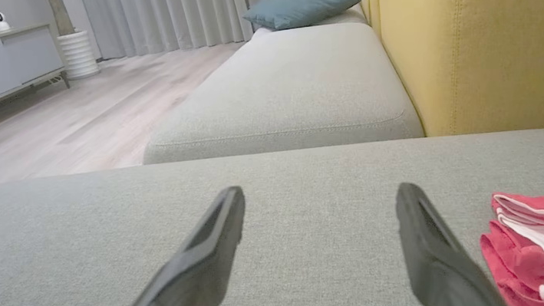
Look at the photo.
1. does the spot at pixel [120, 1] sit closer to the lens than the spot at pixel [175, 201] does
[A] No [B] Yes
[A]
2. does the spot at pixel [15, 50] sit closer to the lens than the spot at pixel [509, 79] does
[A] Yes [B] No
[B]
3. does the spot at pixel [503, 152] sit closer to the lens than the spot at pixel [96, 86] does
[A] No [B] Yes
[B]
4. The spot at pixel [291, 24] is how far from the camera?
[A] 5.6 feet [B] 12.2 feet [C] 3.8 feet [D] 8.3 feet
[A]
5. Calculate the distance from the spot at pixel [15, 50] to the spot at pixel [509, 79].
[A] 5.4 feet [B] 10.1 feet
[B]
